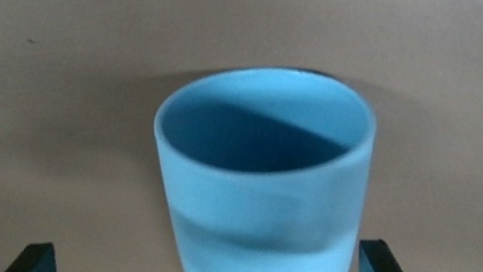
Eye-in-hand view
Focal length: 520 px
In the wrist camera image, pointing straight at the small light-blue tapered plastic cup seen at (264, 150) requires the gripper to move up.
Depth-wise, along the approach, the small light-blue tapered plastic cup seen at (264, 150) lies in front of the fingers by six centimetres.
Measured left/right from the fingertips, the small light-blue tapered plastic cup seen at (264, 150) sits two centimetres right.
